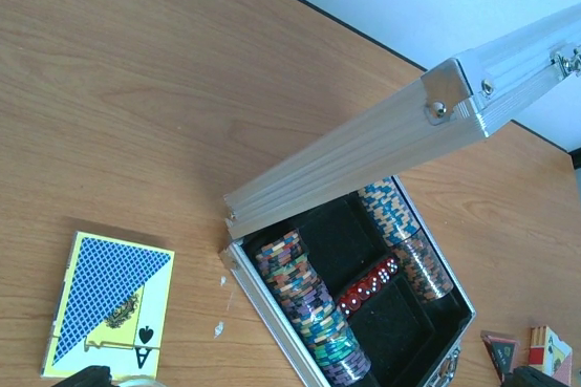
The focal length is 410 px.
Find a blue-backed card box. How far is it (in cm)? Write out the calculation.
Pixel: (113, 305)
Edges: (58, 303), (163, 324)
Apparent span = √((163 - 58)² + (324 - 303)²) = 107 px
True span ≈ 6.5 cm
Depth = focal length · true span / apparent span = 410 · 6.5 / 107 = 24.9 cm
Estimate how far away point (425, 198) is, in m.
0.503
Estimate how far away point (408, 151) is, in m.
0.169
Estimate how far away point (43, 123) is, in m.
0.289
